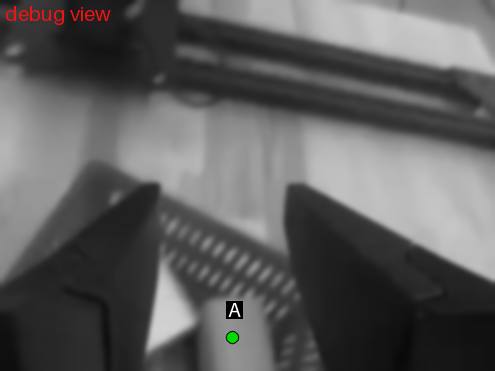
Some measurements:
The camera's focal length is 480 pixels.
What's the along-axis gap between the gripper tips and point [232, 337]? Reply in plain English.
Something like 8.3 cm.
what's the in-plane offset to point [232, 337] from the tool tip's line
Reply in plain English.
Slide 1.5 cm to the right and 12.4 cm down.
